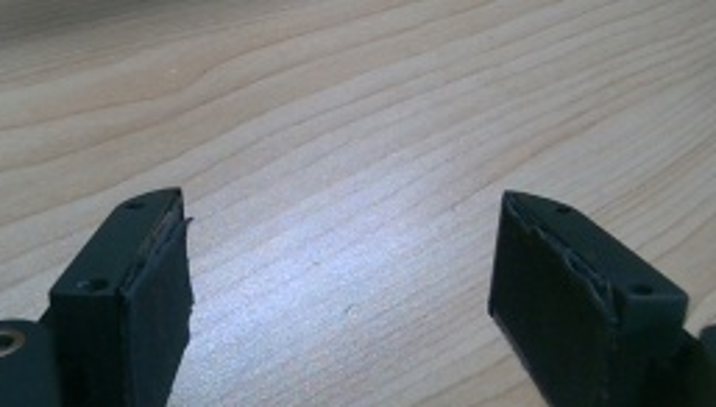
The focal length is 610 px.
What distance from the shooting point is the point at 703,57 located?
27.6cm

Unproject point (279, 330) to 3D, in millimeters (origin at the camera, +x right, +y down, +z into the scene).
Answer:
(-19, 31, 143)

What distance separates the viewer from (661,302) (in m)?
0.08

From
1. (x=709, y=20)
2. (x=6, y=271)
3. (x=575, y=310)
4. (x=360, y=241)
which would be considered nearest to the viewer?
(x=575, y=310)

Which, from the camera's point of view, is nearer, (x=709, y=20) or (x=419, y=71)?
(x=419, y=71)

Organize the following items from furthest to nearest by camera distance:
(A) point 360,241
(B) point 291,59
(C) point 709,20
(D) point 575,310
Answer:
1. (C) point 709,20
2. (B) point 291,59
3. (A) point 360,241
4. (D) point 575,310

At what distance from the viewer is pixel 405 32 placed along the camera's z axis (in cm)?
22.1

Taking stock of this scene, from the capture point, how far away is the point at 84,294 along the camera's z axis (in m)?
0.07

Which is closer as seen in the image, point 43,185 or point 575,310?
point 575,310

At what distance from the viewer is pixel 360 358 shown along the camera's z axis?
146 millimetres

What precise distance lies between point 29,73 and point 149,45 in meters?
0.04

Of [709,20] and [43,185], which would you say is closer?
[43,185]

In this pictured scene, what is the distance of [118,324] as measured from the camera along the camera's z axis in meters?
0.07

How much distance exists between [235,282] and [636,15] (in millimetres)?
223

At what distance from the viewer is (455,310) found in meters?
0.16

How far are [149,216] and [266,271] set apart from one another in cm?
6.1

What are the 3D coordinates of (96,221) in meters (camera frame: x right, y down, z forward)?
(-0.064, 0.004, 0.143)

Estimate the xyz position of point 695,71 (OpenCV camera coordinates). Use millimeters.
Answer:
(139, -54, 268)

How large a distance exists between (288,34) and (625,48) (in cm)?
14.4

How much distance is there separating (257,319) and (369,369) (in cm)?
3.0

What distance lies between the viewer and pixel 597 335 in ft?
0.26

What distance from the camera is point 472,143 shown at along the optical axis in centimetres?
20.1

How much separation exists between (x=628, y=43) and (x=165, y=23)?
18.7cm
